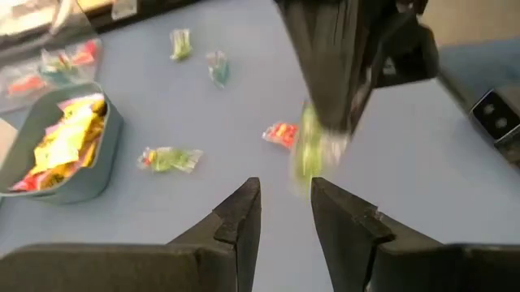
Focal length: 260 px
> Estimate the actual length of the candy at (163, 158). Answer in cm. Tell me briefly.
Somewhere around 7.5 cm.
> Find the depth of the teal container at (78, 189). Answer in cm. Tell me briefly.
30.0 cm, roughly.
> Tell me if the candy at (163, 158) is wider than 5 cm.
no
